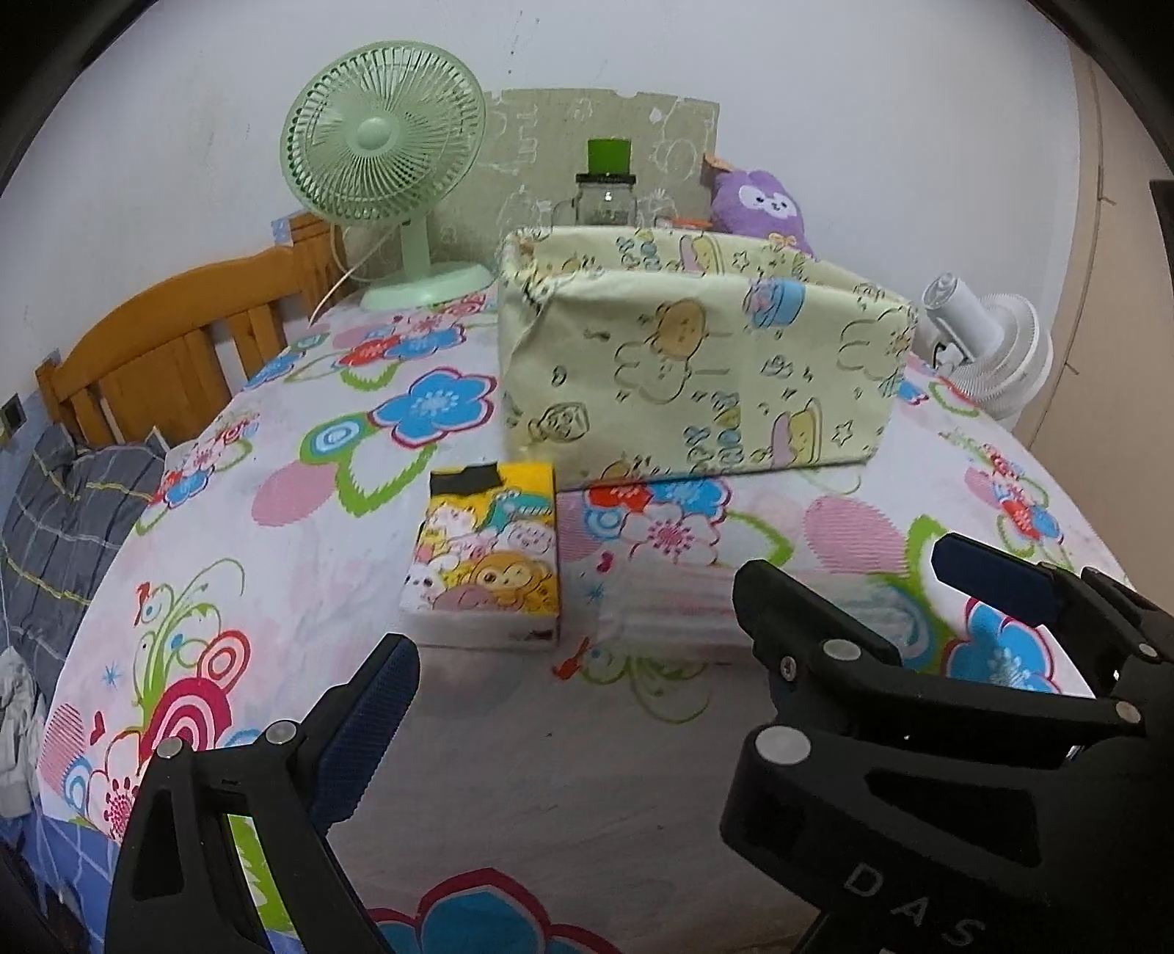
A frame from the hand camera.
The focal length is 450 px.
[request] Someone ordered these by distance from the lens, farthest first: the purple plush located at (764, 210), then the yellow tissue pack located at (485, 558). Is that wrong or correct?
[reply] correct
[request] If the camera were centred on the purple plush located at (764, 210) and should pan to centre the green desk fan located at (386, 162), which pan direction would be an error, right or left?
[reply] right
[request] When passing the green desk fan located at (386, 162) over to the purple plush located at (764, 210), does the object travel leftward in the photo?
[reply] no
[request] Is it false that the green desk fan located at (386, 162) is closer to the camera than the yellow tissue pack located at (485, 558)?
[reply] yes
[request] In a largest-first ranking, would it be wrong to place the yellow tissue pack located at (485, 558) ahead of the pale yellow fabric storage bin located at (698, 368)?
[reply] yes
